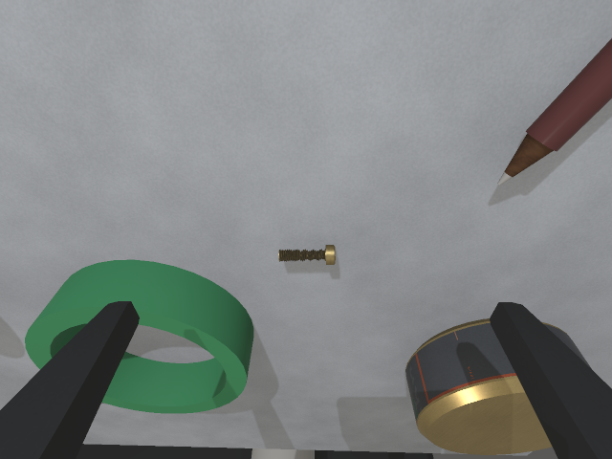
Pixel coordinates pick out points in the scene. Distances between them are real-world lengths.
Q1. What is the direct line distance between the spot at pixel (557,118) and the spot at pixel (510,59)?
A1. 2.0 cm

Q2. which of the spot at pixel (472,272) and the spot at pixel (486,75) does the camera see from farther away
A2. the spot at pixel (472,272)

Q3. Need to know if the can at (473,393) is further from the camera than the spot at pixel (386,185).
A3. yes

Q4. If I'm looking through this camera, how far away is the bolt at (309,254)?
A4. 12.6 cm

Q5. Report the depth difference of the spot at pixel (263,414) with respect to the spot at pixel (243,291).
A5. 8.8 cm

